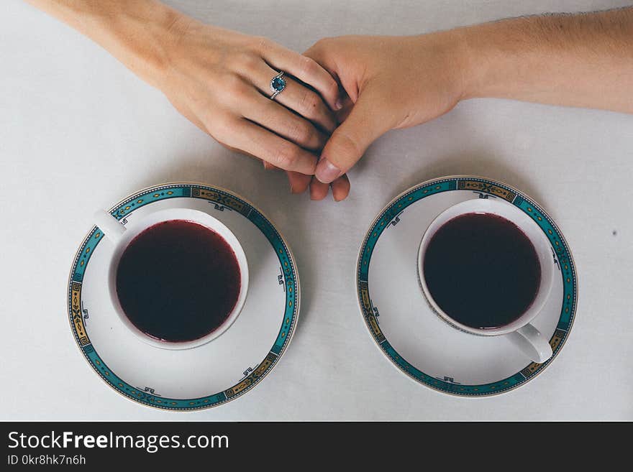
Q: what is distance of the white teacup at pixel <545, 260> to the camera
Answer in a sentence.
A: The camera is separated from the white teacup at pixel <545, 260> by 16.6 inches.
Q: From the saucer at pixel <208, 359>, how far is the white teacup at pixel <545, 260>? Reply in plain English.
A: Straight-line distance, the saucer at pixel <208, 359> to the white teacup at pixel <545, 260>: 9.0 inches.
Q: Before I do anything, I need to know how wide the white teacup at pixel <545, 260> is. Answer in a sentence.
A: A grasp on the white teacup at pixel <545, 260> requires a jaw opening of about 3.2 inches.
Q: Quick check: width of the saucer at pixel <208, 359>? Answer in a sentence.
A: The true width of the saucer at pixel <208, 359> is 6.1 inches.
